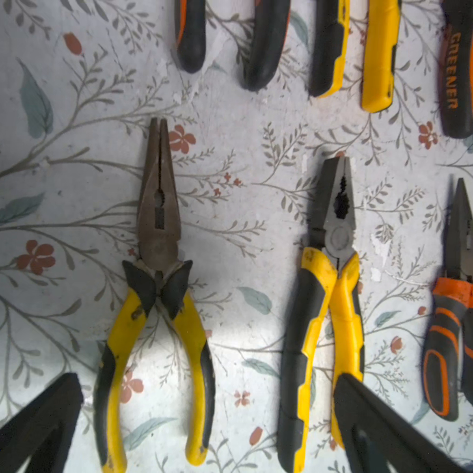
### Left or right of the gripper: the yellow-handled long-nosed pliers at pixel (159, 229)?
left

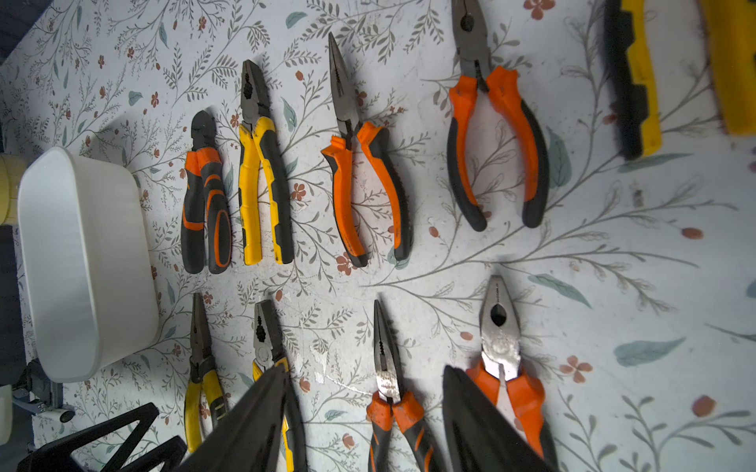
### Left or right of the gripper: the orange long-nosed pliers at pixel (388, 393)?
right

